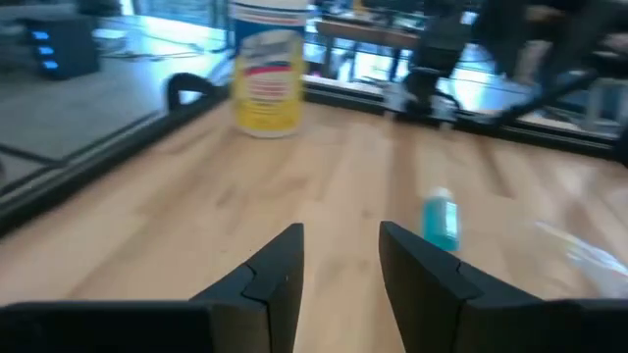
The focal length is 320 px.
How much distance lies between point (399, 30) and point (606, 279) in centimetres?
164.2

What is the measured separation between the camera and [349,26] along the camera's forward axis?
1.70 meters

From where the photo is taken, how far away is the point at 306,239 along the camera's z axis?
313mm

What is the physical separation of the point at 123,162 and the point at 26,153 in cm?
216.8

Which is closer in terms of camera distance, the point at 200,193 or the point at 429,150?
the point at 200,193

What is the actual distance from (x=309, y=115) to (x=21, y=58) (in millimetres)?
4018

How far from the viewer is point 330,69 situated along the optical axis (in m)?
1.95

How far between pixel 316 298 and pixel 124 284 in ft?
0.50

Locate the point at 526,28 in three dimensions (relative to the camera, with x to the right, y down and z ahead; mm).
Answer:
(145, -104, 217)

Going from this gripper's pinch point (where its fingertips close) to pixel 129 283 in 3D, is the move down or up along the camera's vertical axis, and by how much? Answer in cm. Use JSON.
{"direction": "down", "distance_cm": 6.3}

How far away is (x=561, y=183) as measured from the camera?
0.47 metres

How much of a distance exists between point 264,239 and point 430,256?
0.800 ft

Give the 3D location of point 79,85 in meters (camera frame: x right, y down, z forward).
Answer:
(-2.193, -0.869, 2.916)

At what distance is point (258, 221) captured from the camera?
327 mm

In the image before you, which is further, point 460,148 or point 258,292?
point 460,148

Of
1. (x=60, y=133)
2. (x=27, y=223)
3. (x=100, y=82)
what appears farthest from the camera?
(x=100, y=82)

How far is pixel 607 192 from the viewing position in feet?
1.51

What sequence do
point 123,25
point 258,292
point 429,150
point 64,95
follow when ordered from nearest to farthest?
point 258,292 < point 429,150 < point 64,95 < point 123,25

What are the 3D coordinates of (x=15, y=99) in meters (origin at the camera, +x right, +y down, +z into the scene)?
(-2.407, -0.639, 2.515)

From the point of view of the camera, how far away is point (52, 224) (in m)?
0.29

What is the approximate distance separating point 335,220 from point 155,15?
575.0 cm

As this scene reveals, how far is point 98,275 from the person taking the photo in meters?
0.25

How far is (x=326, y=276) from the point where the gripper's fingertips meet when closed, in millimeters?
180

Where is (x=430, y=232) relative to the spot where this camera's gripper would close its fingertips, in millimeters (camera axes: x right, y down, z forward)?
(105, 35, 210)

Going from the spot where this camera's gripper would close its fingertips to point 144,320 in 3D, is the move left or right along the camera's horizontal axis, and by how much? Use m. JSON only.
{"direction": "left", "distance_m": 0.029}

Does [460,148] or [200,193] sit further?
[460,148]

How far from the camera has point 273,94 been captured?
17.43 inches
